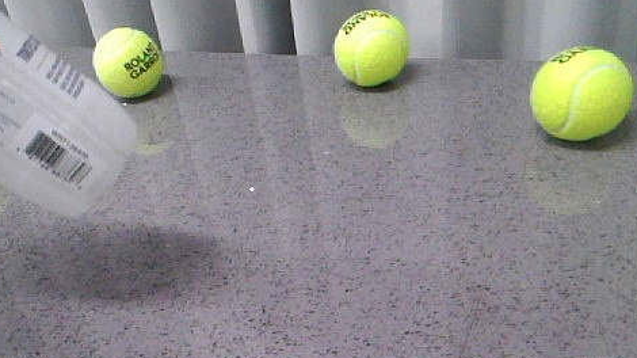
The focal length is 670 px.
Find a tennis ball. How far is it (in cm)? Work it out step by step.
Location: (583, 86)
Endpoints: (582, 46), (582, 140)
Size in the image = 140 − 46 = 94 px
True size ≈ 6.4 cm
Depth = focal length × true size ÷ size in the image = 670 × 6.4 ÷ 94 = 45.6 cm
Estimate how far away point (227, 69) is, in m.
0.714
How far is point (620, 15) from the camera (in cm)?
60.2
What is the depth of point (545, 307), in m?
0.366
